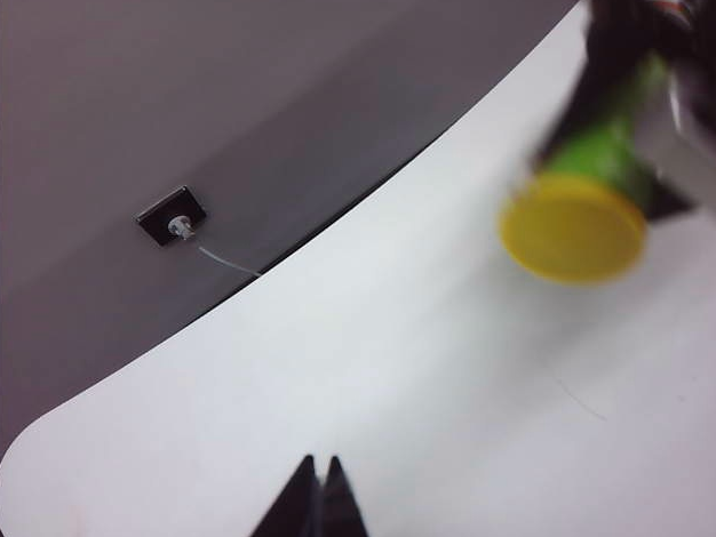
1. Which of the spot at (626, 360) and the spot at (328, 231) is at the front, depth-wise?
the spot at (626, 360)
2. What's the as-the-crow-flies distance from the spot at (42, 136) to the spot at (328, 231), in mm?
approximately 393 millimetres
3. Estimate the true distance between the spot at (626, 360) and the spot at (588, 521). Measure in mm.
approximately 106 millimetres
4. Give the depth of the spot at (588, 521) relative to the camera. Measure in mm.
approximately 313 millimetres
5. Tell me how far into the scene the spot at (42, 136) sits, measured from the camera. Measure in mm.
approximately 595 millimetres
